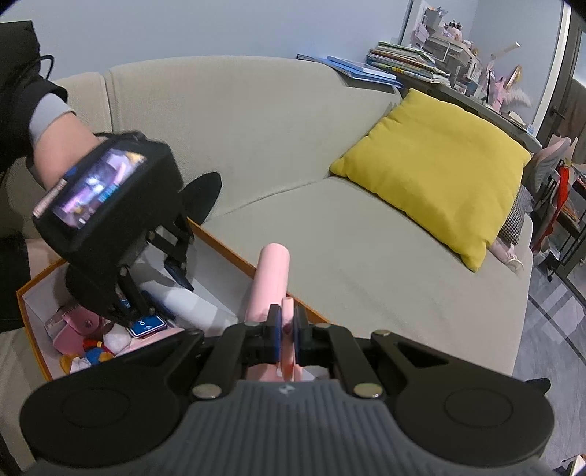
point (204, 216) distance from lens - 439 mm
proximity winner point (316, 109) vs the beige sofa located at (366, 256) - the beige sofa located at (366, 256)
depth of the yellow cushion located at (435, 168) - 533 mm
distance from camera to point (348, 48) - 736 mm
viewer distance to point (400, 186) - 549 mm
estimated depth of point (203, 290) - 317 mm
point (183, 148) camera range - 400 mm
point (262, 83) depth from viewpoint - 459 mm
